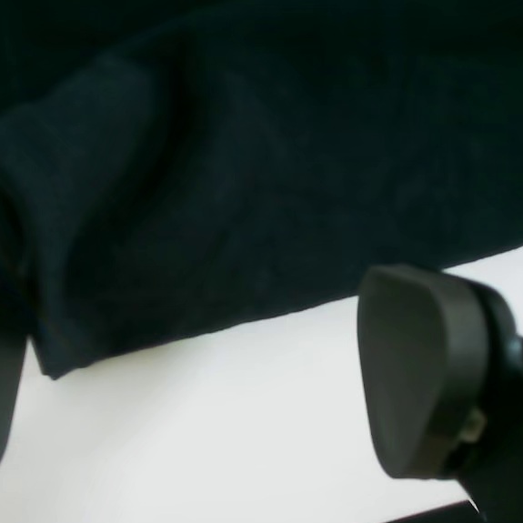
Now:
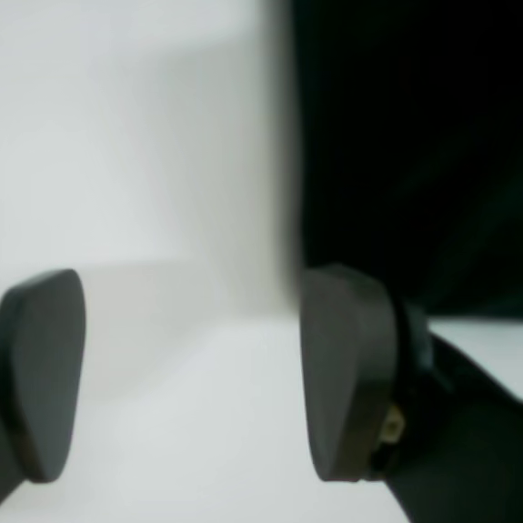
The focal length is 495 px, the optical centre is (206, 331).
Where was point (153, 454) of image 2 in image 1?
[34, 490]
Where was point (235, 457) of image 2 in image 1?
[99, 475]
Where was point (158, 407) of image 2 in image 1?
[25, 449]
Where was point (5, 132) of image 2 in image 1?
out of view
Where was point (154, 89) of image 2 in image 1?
out of view
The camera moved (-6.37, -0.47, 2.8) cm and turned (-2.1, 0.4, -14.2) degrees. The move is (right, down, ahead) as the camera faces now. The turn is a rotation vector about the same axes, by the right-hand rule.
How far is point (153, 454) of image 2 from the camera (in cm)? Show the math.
Match in image 1: (34, 490)
Lens distortion: small
Without the rotation = (34, 490) rotated by (2.1, -0.4, 14.2) degrees = (0, 424)
Shift in x = 0 - 153 = -153 px
Pixels from centre = 0 - 206 = -206 px
Depth = (focal length * move right - pixels from centre * move ahead) / shift = (495 * (-6.37) - (-206) * 2.8) / (-153) = (-3153.15 - (-576.8)) / (-153) = -2576.35 / (-153) = 16.8 cm
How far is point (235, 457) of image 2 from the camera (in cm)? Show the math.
Match in image 1: (99, 475)
Lens distortion: small
Without the rotation = (99, 475) rotated by (2.1, -0.4, 14.2) degrees = (67, 425)
Shift in x = 67 - 235 = -168 px
Pixels from centre = 67 - 206 = -139 px
Depth = (focal length * move right - pixels from centre * move ahead) / shift = (495 * (-6.37) - (-139) * 2.8) / (-168) = (-3153.15 - (-389.2)) / (-168) = -2763.95 / (-168) = 16.5 cm
